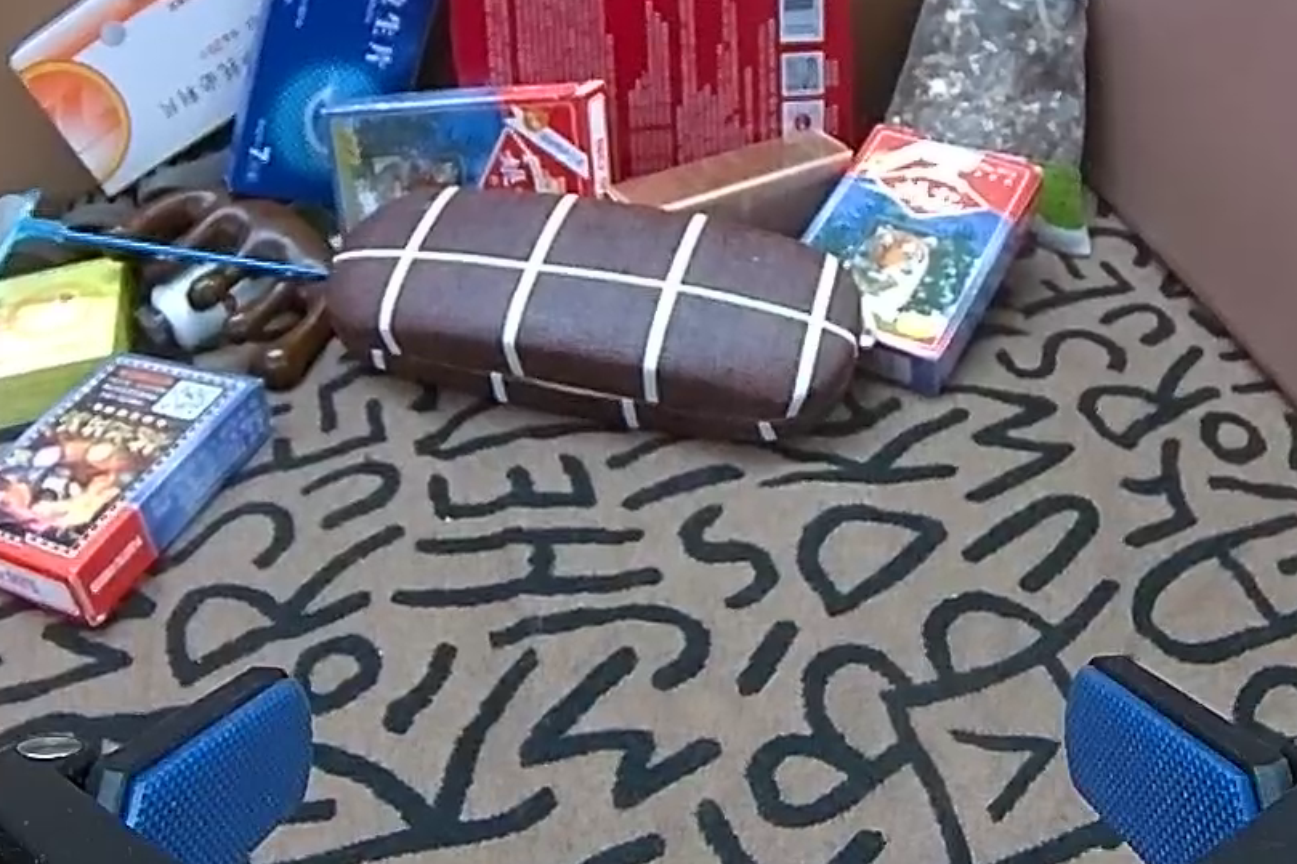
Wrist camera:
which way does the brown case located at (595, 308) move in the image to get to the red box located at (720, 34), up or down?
up
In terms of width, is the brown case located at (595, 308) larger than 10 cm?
nope
